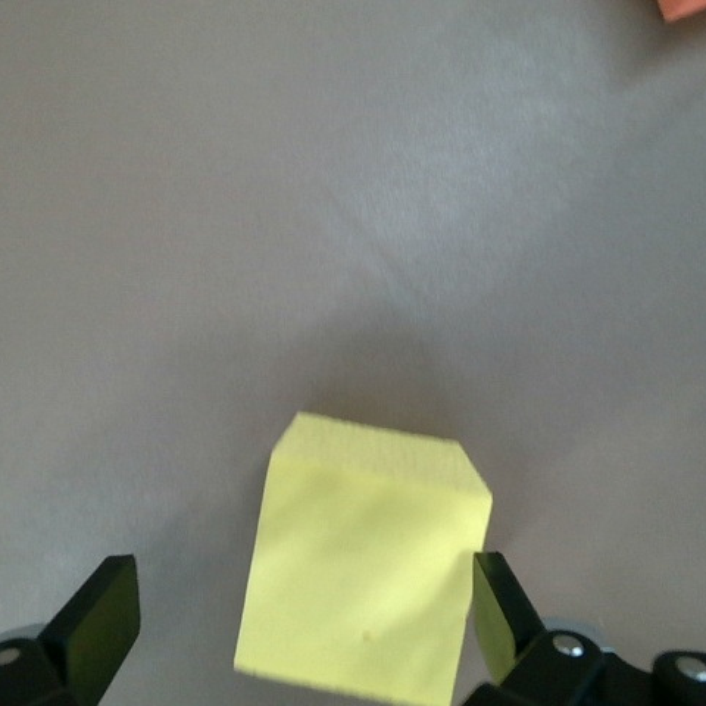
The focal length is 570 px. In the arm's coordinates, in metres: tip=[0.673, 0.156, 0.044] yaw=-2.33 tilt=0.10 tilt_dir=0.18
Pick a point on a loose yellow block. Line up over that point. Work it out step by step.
Loose yellow block: at (361, 575)
Where the gripper would land: (305, 562)
Error right in the image ~ 0.016 m
Error up in the image ~ 0.000 m
Image right, in the arm's axes = (cos(yaw), sin(yaw)) = (cos(-2.33), sin(-2.33)) = (-0.688, -0.725)
Image up, in the arm's axes = (-sin(yaw), cos(yaw)) = (0.725, -0.688)
Move = error right * image right + error up * image up = 0.016 * (-0.688, -0.725) + 0.000 * (0.725, -0.688) = (-0.011, -0.012) m
Goal = tip + move = (0.673, 0.156) + (-0.011, -0.012) = (0.662, 0.144) m
Length of the move = sqrt((-0.011)**2 + (-0.012)**2) = 0.016 m
Lined up before moving (within 0.02 m)? 0.016 < 0.02, so yes
